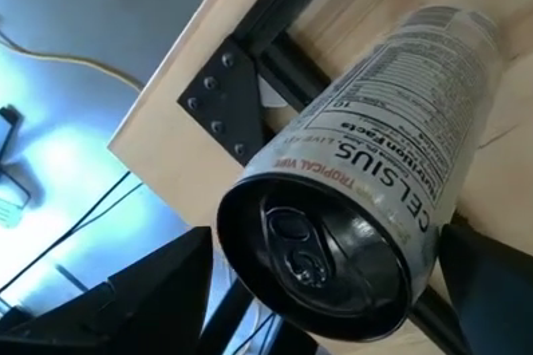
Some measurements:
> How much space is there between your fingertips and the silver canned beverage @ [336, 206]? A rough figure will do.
0.02 m.
